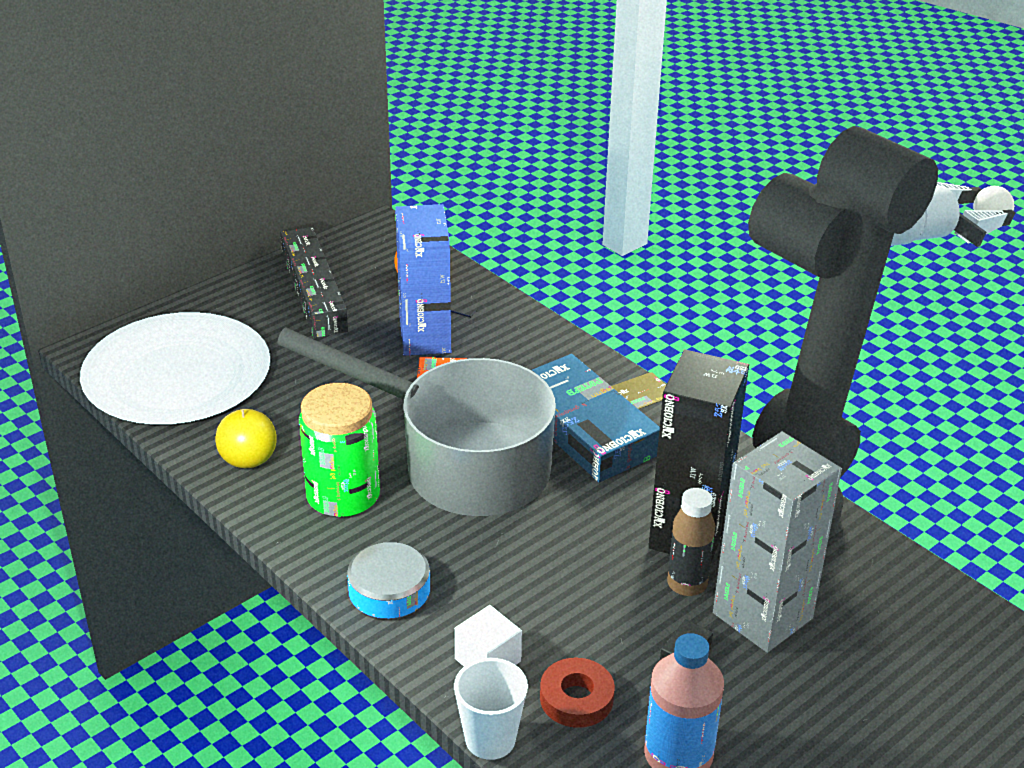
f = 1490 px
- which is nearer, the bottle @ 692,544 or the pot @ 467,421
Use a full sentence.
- The bottle @ 692,544 and the pot @ 467,421 differ in depth, and the closer of them is the bottle.
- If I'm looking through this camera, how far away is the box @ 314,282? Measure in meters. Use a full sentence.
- The camera sees the box @ 314,282 at a depth of 1.96 meters.
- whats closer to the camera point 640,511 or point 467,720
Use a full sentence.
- Of point 640,511 and point 467,720, the shallower in depth is point 467,720.
